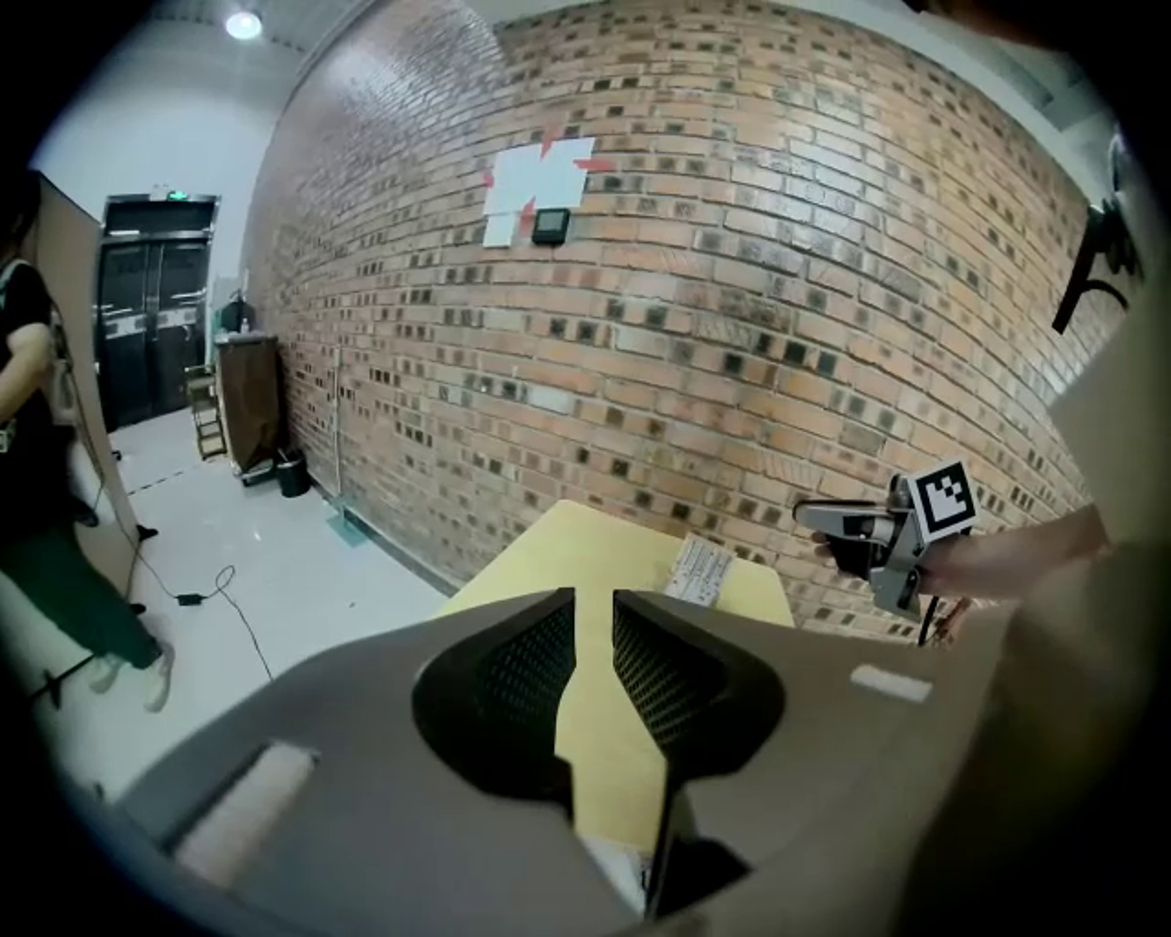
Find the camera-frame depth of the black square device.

about 0.534 meters

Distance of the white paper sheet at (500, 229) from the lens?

about 0.580 meters

